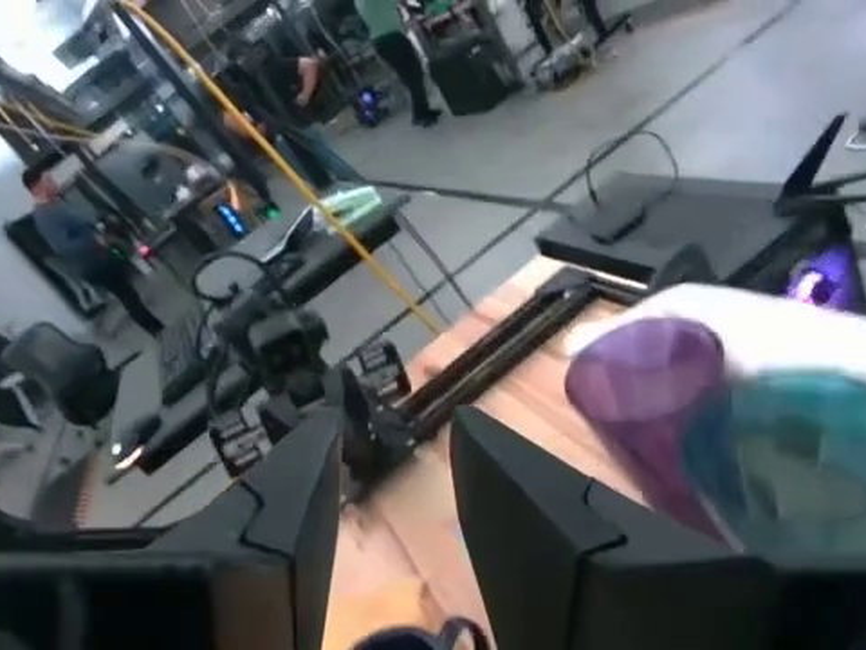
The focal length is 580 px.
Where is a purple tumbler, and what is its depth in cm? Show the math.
Pixel: (648, 372)
Edge pixels: (639, 487), (649, 318)
Size in pixels = √((649 − 639)² + (487 − 318)²) = 169 px
Physical size ≈ 11.1 cm
Depth = focal length × physical size / size in pixels = 580 × 11.1 / 169 = 38.1 cm
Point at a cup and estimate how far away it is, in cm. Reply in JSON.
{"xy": [800, 445], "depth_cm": 26.9}
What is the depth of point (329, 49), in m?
5.477
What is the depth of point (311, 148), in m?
1.397
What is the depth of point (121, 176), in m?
3.779
